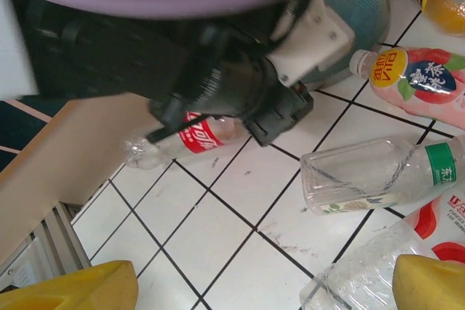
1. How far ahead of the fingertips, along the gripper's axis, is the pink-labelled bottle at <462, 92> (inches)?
8.4
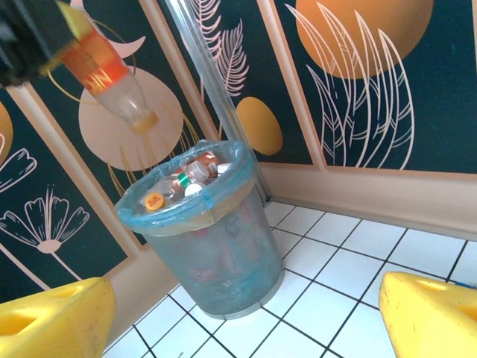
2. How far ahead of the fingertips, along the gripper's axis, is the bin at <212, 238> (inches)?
13.0
